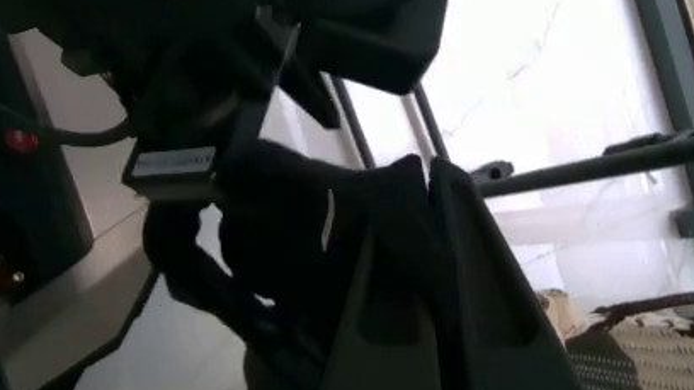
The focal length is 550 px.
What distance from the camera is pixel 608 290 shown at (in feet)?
3.914

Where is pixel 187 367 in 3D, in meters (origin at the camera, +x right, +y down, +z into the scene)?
(-0.249, 0.269, 0.884)

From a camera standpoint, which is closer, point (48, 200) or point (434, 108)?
point (48, 200)

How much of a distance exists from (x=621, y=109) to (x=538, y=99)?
0.232 m

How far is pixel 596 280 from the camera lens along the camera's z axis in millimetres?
1184

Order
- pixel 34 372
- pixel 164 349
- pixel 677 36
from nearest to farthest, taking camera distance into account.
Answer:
pixel 34 372
pixel 164 349
pixel 677 36

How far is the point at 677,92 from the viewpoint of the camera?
122.8 centimetres

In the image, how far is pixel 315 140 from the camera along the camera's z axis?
100.9 cm

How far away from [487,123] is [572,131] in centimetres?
21.7

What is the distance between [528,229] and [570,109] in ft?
0.958

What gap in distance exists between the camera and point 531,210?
1.135 metres

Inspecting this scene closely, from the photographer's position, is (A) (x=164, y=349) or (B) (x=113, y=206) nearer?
(B) (x=113, y=206)

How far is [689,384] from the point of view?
785mm

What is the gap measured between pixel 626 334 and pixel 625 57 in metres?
0.742

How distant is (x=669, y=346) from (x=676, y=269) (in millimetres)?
571

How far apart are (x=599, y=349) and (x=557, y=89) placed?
0.585 meters

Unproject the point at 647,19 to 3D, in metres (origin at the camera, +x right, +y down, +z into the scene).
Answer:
(0.708, -0.414, 1.252)

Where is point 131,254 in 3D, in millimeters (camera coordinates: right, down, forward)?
(-237, 65, 624)

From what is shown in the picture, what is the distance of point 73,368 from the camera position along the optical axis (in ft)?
1.964

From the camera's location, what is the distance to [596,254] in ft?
3.889

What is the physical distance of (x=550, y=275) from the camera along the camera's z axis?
1138 millimetres

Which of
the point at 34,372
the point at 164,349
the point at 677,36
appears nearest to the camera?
the point at 34,372
